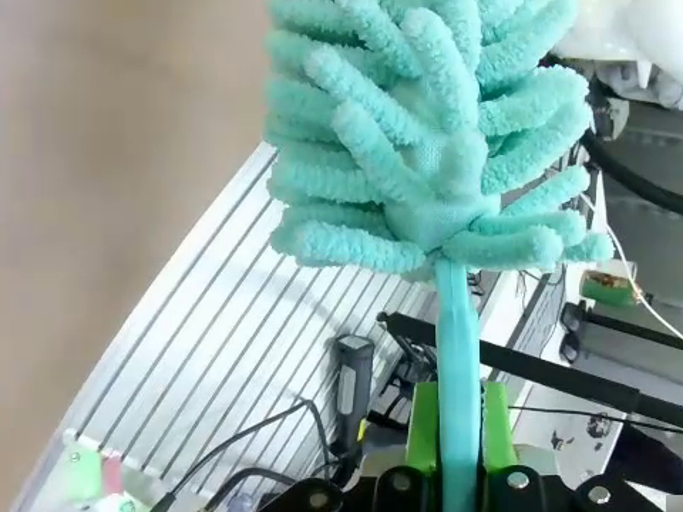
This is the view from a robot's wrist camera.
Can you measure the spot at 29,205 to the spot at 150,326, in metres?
Approx. 0.243 meters.

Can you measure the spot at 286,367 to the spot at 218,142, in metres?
Approx. 0.356 meters.

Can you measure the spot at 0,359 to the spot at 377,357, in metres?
Approx. 0.564 meters.

